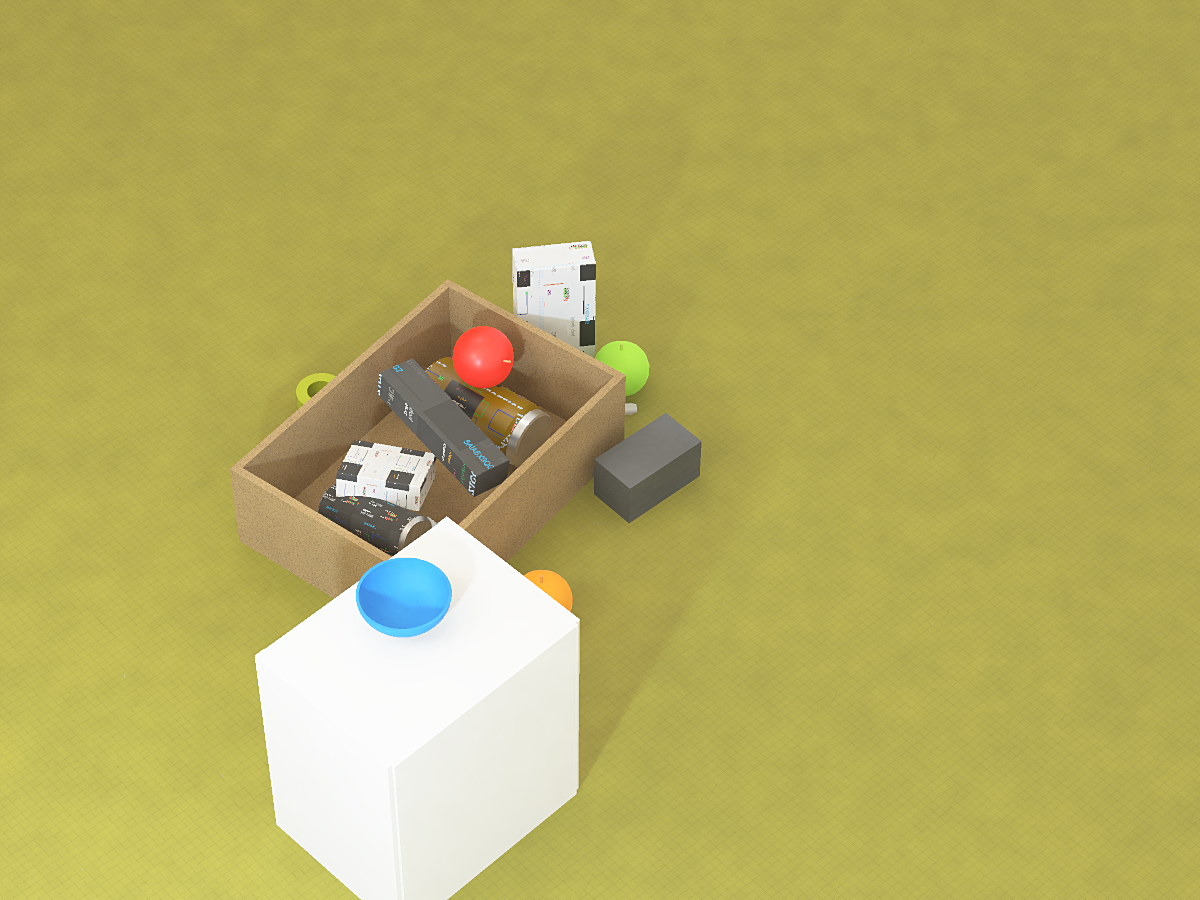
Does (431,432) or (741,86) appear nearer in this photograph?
(431,432)

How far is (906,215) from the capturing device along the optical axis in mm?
3507

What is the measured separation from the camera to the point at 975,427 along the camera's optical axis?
3256 mm

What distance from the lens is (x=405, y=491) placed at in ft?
9.97

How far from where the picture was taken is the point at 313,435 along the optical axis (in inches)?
123.36

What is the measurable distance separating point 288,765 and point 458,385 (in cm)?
60.3

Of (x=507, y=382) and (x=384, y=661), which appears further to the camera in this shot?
(x=507, y=382)

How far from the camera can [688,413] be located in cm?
326.6

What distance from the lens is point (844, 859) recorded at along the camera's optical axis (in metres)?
2.84

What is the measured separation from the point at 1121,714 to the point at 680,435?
58.8cm

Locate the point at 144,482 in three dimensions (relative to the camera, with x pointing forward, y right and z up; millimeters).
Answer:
(3182, -524, -37)

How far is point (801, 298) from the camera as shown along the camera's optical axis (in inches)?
133.91

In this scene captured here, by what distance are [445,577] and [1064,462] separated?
0.88 metres

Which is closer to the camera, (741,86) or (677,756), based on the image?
(677,756)

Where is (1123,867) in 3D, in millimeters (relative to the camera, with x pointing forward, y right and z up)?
(2834, 537, -428)

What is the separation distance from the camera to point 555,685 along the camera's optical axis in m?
2.72

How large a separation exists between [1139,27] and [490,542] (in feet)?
4.30
